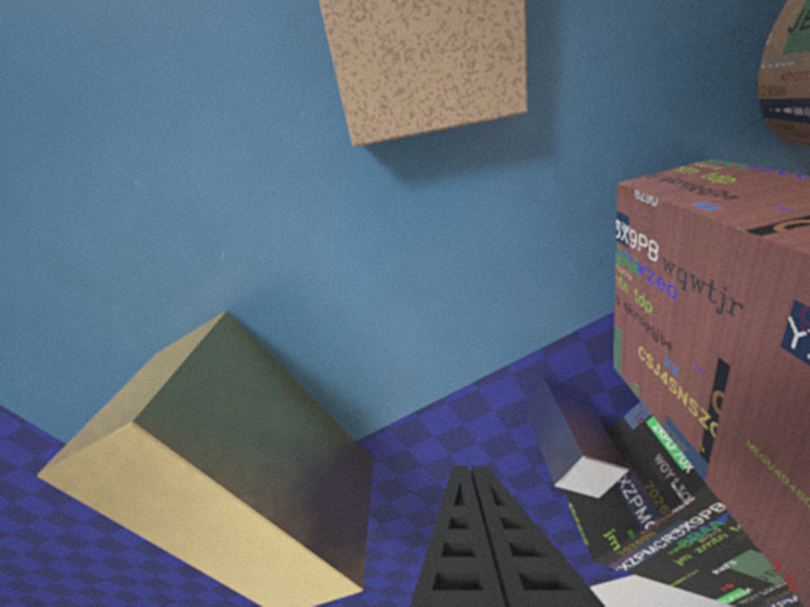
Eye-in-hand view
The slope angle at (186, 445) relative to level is 90°.
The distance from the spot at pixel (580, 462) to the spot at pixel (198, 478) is 17.7 cm.
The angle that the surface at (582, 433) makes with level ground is 90°.
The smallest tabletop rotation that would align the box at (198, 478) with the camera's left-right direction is 59°.
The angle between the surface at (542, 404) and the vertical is 0°.
